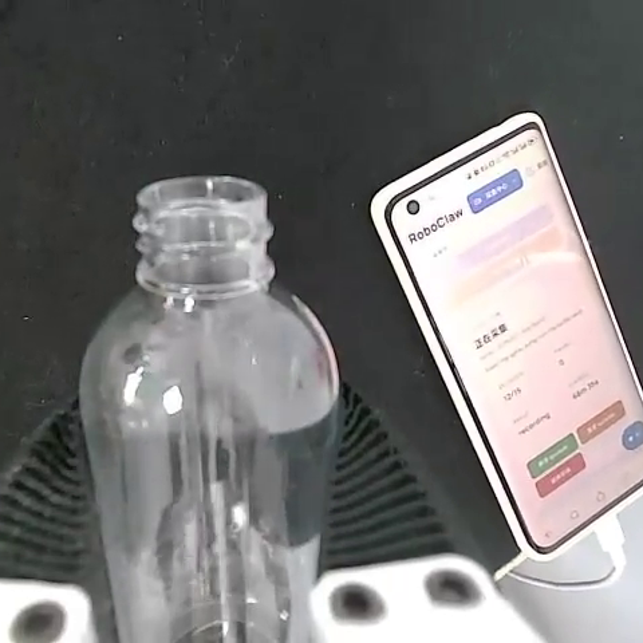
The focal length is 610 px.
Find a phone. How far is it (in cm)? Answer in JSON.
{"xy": [480, 228], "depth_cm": 21.4}
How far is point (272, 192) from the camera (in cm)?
20.2
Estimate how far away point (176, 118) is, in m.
0.193
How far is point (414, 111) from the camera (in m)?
0.211
